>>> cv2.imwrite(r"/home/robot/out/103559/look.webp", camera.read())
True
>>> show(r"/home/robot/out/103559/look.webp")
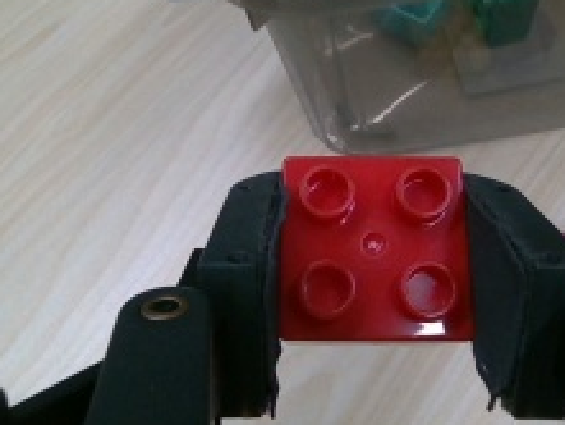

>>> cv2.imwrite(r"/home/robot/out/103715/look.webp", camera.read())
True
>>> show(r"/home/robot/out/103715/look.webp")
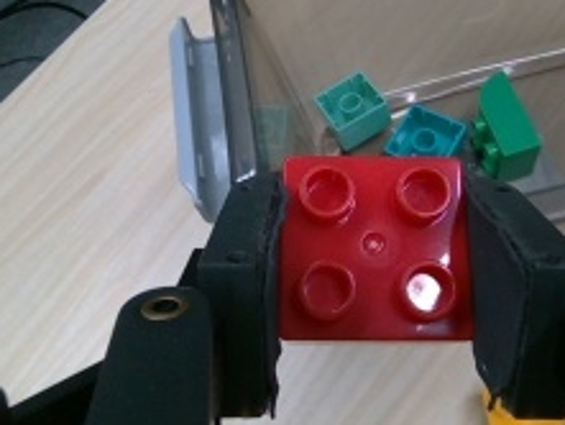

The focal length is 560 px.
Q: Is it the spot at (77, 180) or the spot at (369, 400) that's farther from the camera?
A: Between the spot at (77, 180) and the spot at (369, 400), the object deeper in the scene is the spot at (77, 180).
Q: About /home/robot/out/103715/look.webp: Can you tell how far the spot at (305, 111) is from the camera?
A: The camera sees the spot at (305, 111) at a depth of 31.6 centimetres.
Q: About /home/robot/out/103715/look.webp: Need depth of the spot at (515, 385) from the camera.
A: In camera coordinates, the spot at (515, 385) has a depth of 7.7 centimetres.
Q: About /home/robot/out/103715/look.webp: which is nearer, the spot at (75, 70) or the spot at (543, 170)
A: Of the spot at (75, 70) and the spot at (543, 170), the lower depth value goes to the spot at (543, 170).
